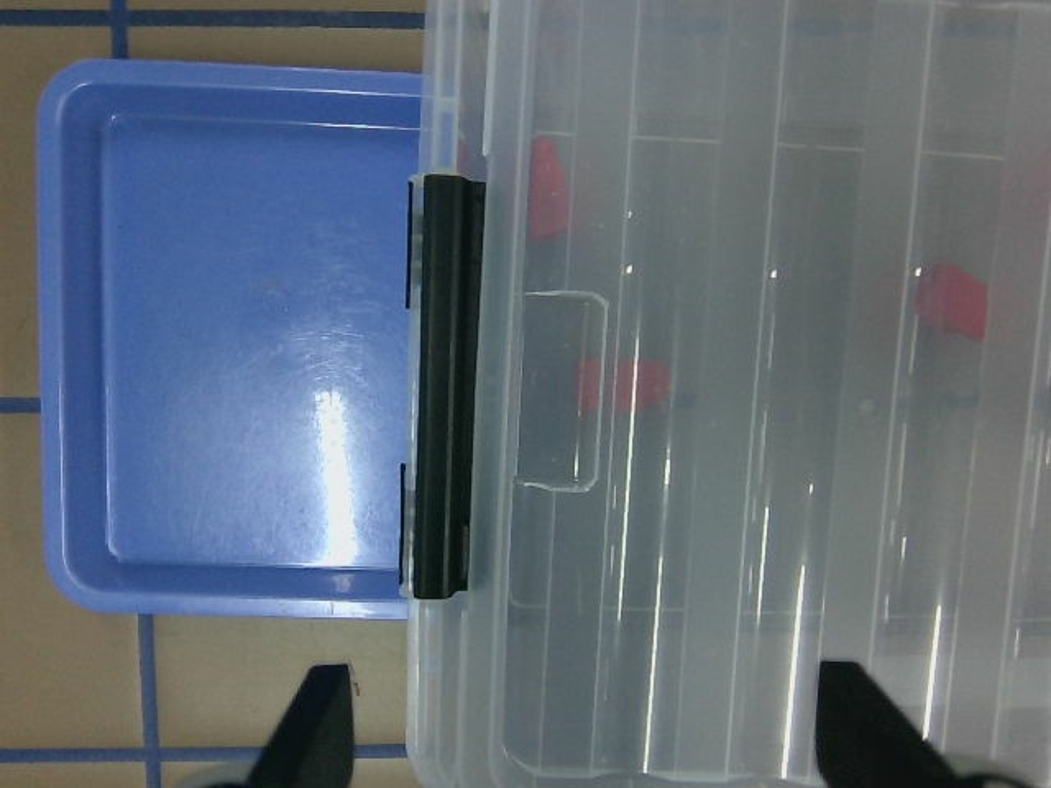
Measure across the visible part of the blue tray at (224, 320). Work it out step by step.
Physical size ≈ 33.2 cm
Edge pixels: (213, 612), (231, 66)
Size in the image = √((231 - 213)² + (612 - 66)²) = 546 px
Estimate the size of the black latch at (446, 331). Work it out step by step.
Physical size ≈ 17.6 cm
Edge pixels: (432, 599), (455, 176)
Size in the image = √((455 - 432)² + (599 - 176)²) = 424 px
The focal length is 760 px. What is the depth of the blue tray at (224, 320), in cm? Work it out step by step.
Depth = focal length · physical size / size in the image = 760 · 33.2 / 546 = 46.2 cm
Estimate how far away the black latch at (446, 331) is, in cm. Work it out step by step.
Depth = focal length · physical size / size in the image = 760 · 17.6 / 424 = 31.5 cm
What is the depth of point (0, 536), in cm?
49.1
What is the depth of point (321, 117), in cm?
47.1
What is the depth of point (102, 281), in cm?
47.7
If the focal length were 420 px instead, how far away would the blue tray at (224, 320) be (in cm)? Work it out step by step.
Depth = focal length · physical size / size in the image = 420 · 33.2 / 546 = 25.5 cm
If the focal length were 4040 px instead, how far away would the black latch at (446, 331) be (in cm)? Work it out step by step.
Depth = focal length · physical size / size in the image = 4040 · 17.6 / 424 = 167.7 cm
